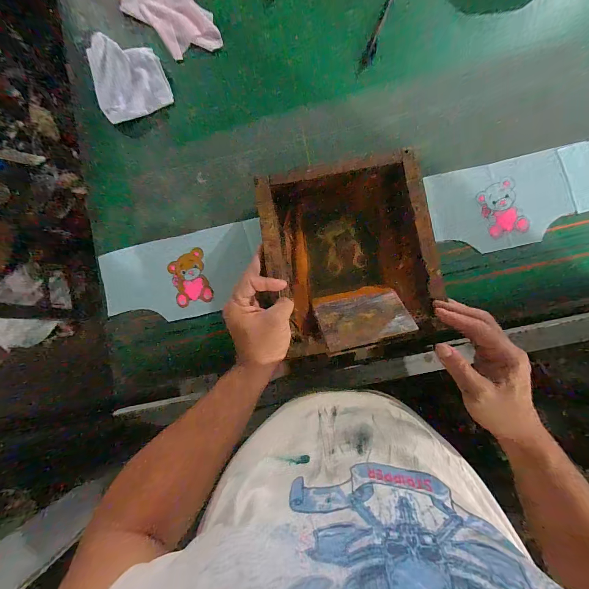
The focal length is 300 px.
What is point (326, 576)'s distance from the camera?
19.7 centimetres

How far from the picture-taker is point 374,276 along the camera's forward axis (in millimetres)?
448

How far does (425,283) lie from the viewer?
0.41 m

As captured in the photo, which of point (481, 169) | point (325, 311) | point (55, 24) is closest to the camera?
point (325, 311)

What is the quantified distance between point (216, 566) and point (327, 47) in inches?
27.01

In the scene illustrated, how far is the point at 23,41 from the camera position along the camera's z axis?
1.529ft

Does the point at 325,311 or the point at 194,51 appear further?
the point at 194,51

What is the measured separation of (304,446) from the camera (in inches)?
11.83

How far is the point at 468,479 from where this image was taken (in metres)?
0.29

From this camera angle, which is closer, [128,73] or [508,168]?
[508,168]

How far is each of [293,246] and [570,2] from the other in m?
0.65

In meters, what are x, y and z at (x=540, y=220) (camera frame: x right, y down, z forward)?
(0.372, -0.112, 0.453)

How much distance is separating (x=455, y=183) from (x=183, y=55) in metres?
0.50

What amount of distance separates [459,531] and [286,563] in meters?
0.13

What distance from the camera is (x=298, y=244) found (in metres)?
0.46

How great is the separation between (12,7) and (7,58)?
0.09 meters

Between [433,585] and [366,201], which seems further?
[366,201]

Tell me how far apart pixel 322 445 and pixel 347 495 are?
1.98 inches

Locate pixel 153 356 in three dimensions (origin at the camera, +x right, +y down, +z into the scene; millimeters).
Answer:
(-219, 97, 466)

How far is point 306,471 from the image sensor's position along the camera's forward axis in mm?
276

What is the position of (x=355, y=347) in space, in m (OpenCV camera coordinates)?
(0.076, 0.066, 0.373)

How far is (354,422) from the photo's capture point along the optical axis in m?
0.32

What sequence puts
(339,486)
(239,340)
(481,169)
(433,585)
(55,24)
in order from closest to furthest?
(433,585), (339,486), (239,340), (481,169), (55,24)
